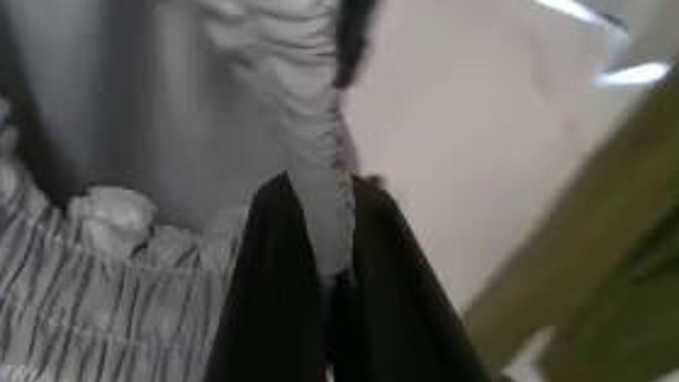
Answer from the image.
For this image, determine the depth of point x=558, y=1. Report lengths in m.
approximately 1.44 m

How far is point x=356, y=25 from me, looking through this camera? Report lengths in m.
approximately 0.64 m

I want the one farther from the camera, point x=436, y=210 or point x=580, y=18.
point x=580, y=18

Point x=504, y=64 is how far from the camera? Report lengths in m.
approximately 1.38 m

